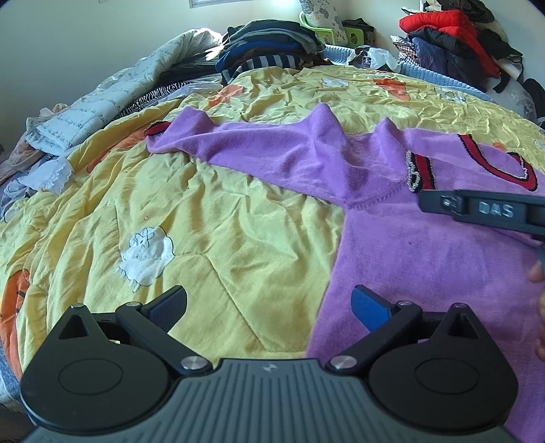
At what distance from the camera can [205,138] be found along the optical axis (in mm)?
310

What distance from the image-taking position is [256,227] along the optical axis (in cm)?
22.9

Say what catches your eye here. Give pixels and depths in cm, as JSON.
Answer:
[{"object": "yellow quilt", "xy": [211, 211], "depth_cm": 25.1}, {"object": "pale blanket", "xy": [112, 92], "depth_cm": 69.7}, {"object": "purple sweater", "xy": [426, 259], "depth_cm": 18.0}]

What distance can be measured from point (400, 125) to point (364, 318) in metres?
0.335

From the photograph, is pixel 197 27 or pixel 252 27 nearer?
pixel 252 27

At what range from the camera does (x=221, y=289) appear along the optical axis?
0.629ft

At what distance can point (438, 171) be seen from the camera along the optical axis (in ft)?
0.816

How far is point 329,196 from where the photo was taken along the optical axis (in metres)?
0.239

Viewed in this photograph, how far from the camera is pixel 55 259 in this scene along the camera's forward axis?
0.226 m

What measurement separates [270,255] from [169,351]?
148mm

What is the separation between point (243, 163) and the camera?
11.63 inches

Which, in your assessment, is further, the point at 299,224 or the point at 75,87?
the point at 75,87

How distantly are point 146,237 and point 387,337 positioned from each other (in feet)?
0.757

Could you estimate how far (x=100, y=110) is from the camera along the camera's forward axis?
0.612 meters

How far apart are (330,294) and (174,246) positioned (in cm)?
14.3

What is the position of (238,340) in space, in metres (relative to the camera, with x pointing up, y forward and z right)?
(-0.079, 0.163, -0.021)

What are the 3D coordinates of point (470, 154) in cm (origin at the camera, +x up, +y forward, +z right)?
(10.5, 27.4, 29.4)

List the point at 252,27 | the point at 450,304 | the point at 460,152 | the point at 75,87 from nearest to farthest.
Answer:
the point at 450,304, the point at 460,152, the point at 252,27, the point at 75,87
